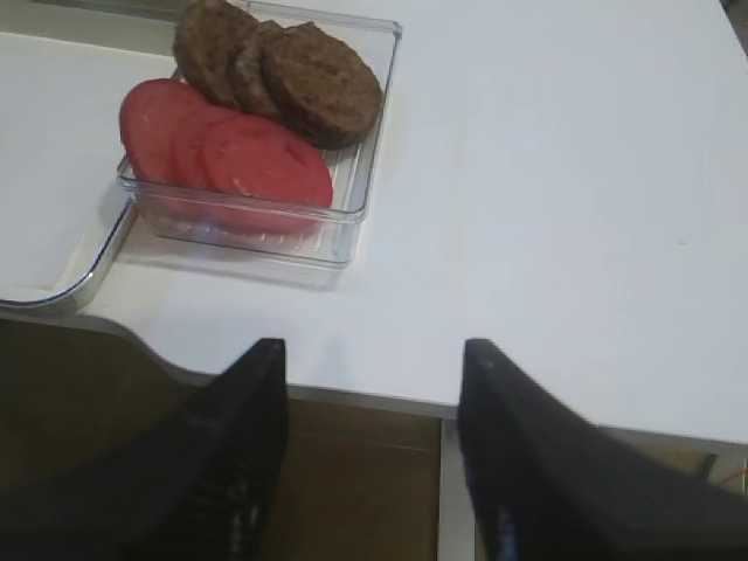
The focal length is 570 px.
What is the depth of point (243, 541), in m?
0.087
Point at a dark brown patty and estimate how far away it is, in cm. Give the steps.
Position in the image: (325, 90)
Edges: (273, 40), (367, 134)
Size in pixels = √((367 − 273)² + (134 − 40)²) = 133 px
Physical size ≈ 8.4 cm
Distance from the camera = focal length × physical size ÷ size in pixels = 570 × 8.4 ÷ 133 = 36.0 cm
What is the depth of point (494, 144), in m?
0.419
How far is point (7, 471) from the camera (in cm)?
97.8
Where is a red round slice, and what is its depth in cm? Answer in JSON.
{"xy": [253, 157], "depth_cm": 33.7}
